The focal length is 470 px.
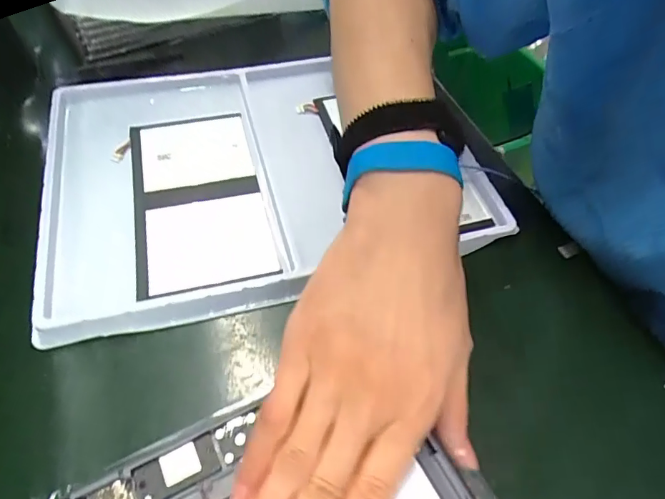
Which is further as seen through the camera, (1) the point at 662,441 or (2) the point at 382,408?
(1) the point at 662,441

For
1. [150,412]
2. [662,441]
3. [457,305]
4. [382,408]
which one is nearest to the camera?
[382,408]

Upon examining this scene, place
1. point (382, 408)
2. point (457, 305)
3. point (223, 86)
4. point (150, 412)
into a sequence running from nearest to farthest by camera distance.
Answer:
point (382, 408), point (457, 305), point (150, 412), point (223, 86)

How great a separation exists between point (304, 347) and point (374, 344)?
3.3cm

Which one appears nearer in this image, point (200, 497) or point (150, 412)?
point (200, 497)

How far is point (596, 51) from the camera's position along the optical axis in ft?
0.805

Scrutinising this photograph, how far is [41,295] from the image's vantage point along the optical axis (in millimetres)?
278

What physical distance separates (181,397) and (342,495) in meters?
0.117

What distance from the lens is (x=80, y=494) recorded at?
0.689 feet

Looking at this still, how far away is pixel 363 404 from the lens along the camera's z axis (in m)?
0.207

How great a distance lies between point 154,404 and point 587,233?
0.949 feet

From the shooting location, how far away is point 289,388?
0.701 feet

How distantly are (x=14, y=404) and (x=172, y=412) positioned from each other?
8.3cm

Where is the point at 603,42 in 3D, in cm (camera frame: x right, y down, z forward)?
(13.8, -10.6, 24.1)

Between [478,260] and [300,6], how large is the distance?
11.89 inches

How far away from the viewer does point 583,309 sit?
1.099 feet

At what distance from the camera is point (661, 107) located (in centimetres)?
24.4

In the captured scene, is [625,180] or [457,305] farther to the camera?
[625,180]

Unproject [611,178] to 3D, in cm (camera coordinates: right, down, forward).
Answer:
(16.7, -4.3, 28.3)

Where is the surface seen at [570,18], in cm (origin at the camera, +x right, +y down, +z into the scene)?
(11.8, -11.4, 23.3)

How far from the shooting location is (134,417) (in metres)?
0.260

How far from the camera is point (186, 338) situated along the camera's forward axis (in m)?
0.286

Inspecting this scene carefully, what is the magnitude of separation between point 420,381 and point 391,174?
0.316 ft
